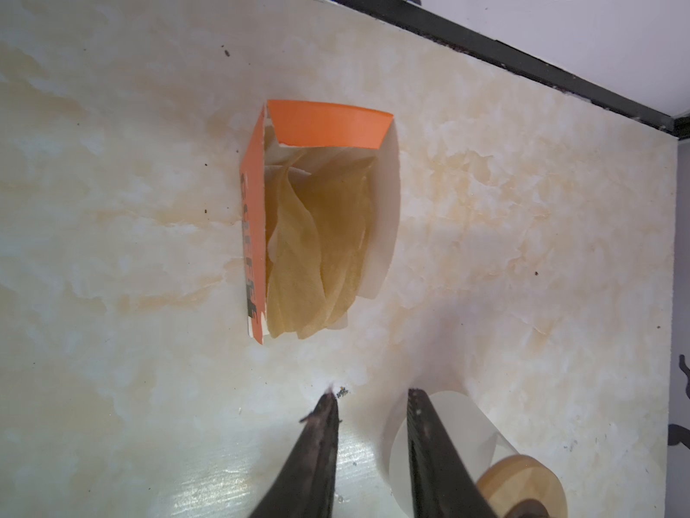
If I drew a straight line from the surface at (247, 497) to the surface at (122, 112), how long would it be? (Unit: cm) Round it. roughly 25cm
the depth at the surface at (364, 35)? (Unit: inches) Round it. roughly 9in
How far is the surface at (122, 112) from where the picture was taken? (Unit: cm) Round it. roughly 18cm
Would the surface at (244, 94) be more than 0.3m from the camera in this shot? no
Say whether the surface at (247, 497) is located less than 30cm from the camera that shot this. yes
